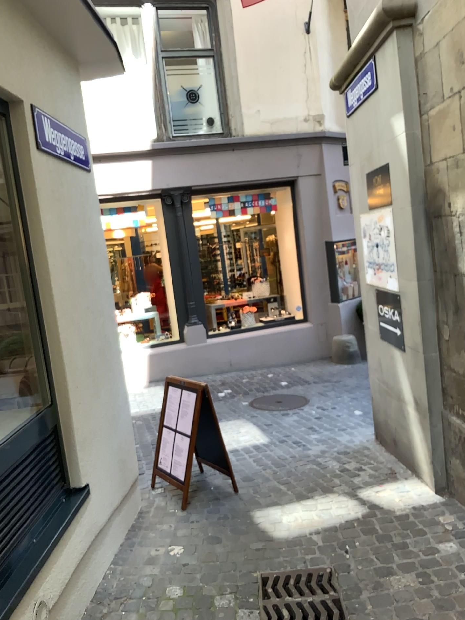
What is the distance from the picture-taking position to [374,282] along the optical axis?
13.1 feet

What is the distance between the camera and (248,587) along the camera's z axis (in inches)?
103

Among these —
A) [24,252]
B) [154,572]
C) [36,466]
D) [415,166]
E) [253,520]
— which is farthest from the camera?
[253,520]

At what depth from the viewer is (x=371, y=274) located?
158 inches

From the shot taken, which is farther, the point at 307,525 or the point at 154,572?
the point at 307,525

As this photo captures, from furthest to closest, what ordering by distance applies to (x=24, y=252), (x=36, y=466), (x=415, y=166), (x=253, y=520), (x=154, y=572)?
1. (x=253, y=520)
2. (x=415, y=166)
3. (x=154, y=572)
4. (x=24, y=252)
5. (x=36, y=466)

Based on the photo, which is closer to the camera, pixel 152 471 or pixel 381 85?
pixel 381 85

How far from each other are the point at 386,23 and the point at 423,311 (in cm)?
178

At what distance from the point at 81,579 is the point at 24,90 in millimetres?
2328

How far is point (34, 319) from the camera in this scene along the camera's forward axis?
2.59m

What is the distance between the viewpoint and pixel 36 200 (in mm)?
2487

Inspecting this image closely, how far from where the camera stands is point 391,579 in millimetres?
2518

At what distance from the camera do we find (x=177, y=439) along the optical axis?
3887 millimetres

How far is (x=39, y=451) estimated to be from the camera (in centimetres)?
239

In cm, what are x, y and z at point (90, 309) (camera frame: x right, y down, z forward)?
(-84, 0, 315)

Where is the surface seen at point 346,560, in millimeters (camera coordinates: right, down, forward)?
(594, 1301, 2750)

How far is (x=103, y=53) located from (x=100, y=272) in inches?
52.6

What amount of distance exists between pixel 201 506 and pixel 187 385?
33.9 inches

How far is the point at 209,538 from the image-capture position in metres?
3.13

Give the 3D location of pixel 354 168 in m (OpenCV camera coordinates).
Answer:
(0.99, -1.15, 4.29)

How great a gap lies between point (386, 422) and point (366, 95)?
2520 mm

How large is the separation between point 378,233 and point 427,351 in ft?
3.17

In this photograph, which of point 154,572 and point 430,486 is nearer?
point 154,572
